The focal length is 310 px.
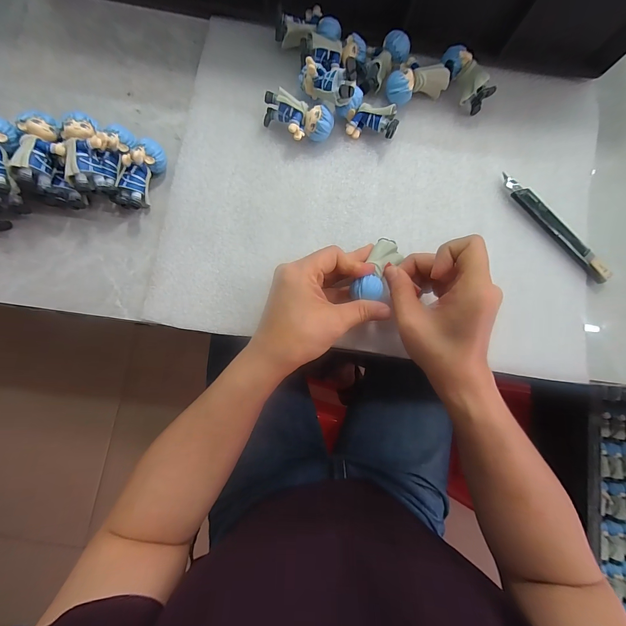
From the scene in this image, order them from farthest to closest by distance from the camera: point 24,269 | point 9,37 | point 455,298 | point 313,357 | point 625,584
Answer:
point 625,584, point 9,37, point 24,269, point 313,357, point 455,298

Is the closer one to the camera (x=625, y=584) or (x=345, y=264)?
(x=345, y=264)

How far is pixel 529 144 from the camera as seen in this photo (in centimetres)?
32.1

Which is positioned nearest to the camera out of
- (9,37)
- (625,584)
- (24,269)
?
(24,269)

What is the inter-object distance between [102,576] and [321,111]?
39.7cm

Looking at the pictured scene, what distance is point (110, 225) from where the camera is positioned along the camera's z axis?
28.3 centimetres

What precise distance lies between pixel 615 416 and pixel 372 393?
43.7 cm

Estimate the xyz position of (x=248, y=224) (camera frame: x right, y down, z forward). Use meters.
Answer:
(-0.060, -0.082, 0.288)

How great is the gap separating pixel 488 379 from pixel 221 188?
27.8 centimetres

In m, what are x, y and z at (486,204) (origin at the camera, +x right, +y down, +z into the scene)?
(0.172, -0.108, 0.310)

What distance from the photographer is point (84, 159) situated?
24.2 cm

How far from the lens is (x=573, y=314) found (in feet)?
0.980

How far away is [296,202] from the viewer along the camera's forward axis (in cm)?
29.4

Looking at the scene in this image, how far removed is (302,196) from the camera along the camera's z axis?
0.969 ft

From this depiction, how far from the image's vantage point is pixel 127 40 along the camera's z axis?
31.0 centimetres

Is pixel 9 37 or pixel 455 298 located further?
pixel 9 37

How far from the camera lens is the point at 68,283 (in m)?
0.271

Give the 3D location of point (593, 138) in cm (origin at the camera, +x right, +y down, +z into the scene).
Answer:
(28.9, -18.0, 32.1)

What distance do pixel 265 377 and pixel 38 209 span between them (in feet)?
0.827

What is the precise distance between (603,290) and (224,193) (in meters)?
0.381

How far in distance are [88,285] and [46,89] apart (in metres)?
0.197

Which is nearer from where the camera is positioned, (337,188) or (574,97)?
(337,188)

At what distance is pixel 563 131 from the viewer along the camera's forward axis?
324mm
